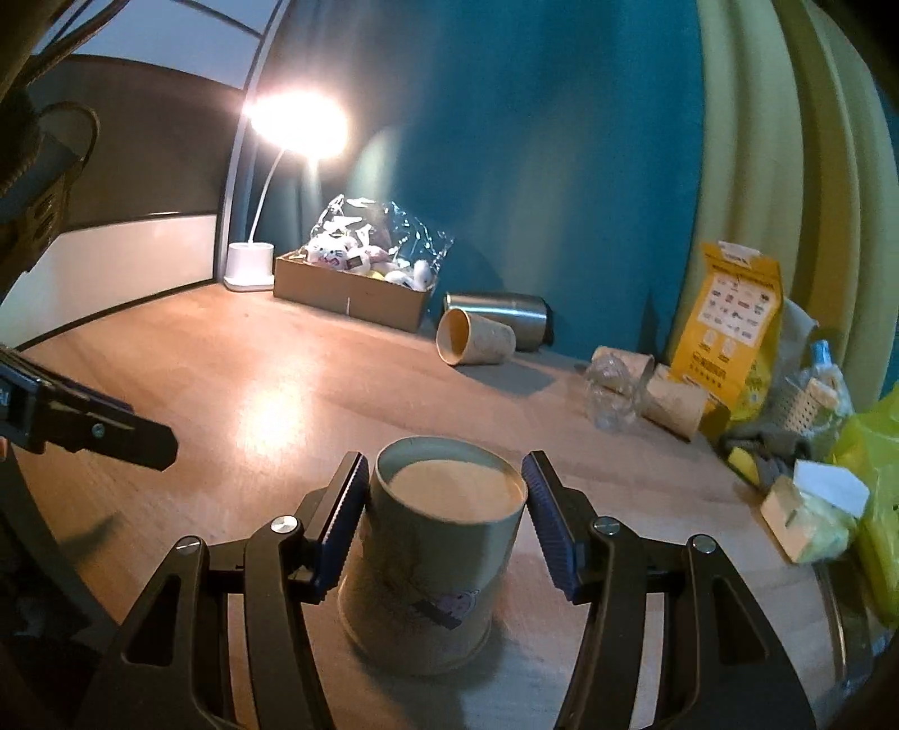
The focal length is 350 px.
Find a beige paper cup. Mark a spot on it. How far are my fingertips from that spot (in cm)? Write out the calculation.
Where the fingertips would meet: at (447, 464), depth ≈ 12.9 cm
Beige paper cup: at (488, 338), depth ≈ 40.8 cm
Ahead = object depth - fingertip depth = 40.8 - 12.9 = 27.9 cm
Right of the fingertips ≈ 5.1 cm
Down from the fingertips ≈ -7.4 cm
Straight-line distance = √(ahead² + right² + down²) = √(27.9² + 5.1² + (-7.4)²) = 29.3 cm
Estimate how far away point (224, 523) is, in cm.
14.7
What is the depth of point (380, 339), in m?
0.448
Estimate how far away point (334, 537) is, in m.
0.077
